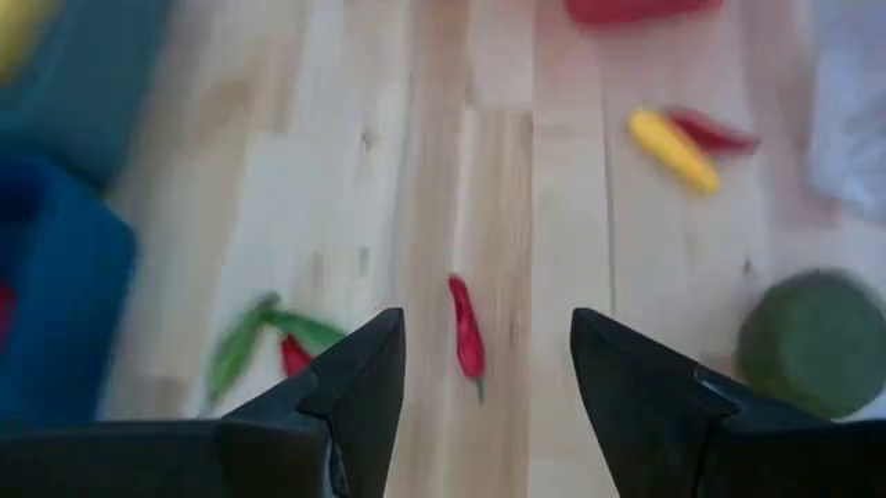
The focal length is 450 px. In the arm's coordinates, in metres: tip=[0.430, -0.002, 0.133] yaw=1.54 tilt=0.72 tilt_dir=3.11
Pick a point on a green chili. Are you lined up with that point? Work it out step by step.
Green chili: at (238, 346)
Going straight down, the gripper lands at: (468, 382)
Error right in the image ≈ -0.121 m
Error up in the image ≈ 0.018 m
Image right, in the arm's axes = (cos(yaw), sin(yaw)) = (cos(1.54), sin(1.54)) = (0.031, 1.000)
Image up, in the arm's axes = (-sin(yaw), cos(yaw)) = (-1.000, 0.031)
Move = error right × image right + error up × image up = -0.121 × (0.031, 1.000) + 0.018 × (-1.000, 0.031) = (-0.022, -0.120) m
New position = tip + move = (0.430, -0.002) + (-0.022, -0.120) = (0.408, -0.122) m
Length of the move = √((-0.022)² + (-0.120)²) = 0.122 m
Lined up (within 0.02 m)? 0.122 ≥ 0.02, so no
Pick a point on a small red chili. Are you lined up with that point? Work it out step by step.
Small red chili: at (465, 329)
Going straight down, the gripper lands at: (468, 382)
Error right in the image ≈ -0.002 m
Error up in the image ≈ 0.026 m
Image right, in the arm's axes = (cos(yaw), sin(yaw)) = (cos(1.54), sin(1.54)) = (0.031, 1.000)
Image up, in the arm's axes = (-sin(yaw), cos(yaw)) = (-1.000, 0.031)
Move = error right × image right + error up × image up = -0.002 × (0.031, 1.000) + 0.026 × (-1.000, 0.031) = (-0.026, -0.001) m
New position = tip + move = (0.430, -0.002) + (-0.026, -0.001) = (0.404, -0.003) m
Length of the move = √((-0.026)² + (-0.001)²) = 0.026 m
Lined up (within 0.02 m)? 0.026 ≥ 0.02, so no
